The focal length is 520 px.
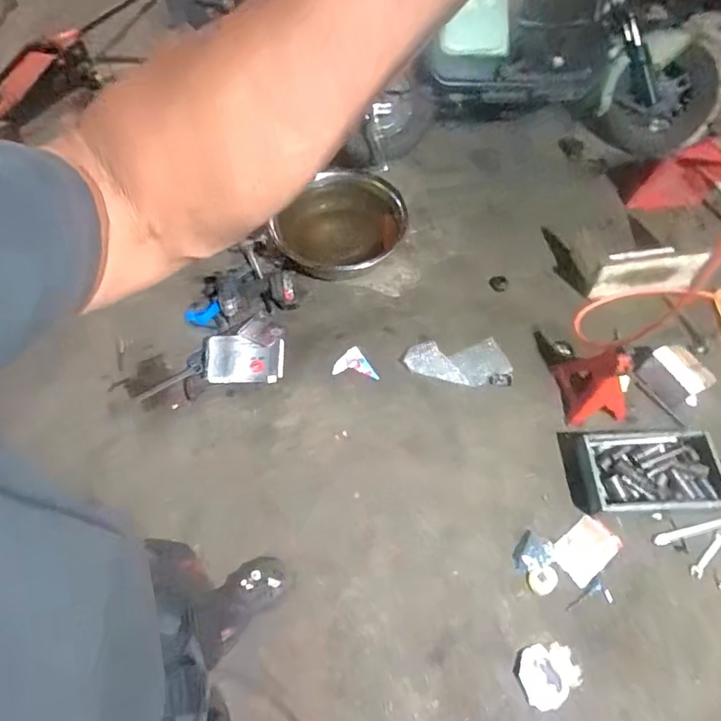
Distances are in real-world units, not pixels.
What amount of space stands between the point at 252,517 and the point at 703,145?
2.03 meters

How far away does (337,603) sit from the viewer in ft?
4.25

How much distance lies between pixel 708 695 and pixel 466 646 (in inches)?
22.81

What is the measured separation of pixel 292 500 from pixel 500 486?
0.57 m

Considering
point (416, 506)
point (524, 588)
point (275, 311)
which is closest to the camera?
point (524, 588)

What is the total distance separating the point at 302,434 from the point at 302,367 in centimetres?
21.6

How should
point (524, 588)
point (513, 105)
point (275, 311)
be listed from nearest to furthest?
point (524, 588) → point (275, 311) → point (513, 105)

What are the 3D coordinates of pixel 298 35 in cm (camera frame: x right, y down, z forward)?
(-2.5, -13.2, 21.2)

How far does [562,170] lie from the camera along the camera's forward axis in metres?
1.99

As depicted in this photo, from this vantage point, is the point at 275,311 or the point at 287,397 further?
the point at 275,311

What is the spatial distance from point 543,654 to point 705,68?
198.5cm

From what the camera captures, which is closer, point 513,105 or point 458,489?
point 458,489

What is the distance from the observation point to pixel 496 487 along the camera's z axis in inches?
55.97

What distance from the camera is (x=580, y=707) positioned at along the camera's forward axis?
1.17 metres

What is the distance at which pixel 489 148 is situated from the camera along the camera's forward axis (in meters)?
1.97

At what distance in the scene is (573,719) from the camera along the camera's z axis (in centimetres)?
115.8

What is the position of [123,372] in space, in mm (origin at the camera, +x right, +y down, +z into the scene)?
(-663, 35, 1468)

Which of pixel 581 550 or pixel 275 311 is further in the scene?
pixel 275 311

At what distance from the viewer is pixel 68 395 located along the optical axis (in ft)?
4.63

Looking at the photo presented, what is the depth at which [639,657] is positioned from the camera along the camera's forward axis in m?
1.26

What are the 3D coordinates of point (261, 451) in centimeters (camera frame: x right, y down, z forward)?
(-27.5, 25.4, 146.1)

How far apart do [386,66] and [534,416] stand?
136.6 centimetres

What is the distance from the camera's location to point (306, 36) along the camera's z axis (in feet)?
0.69
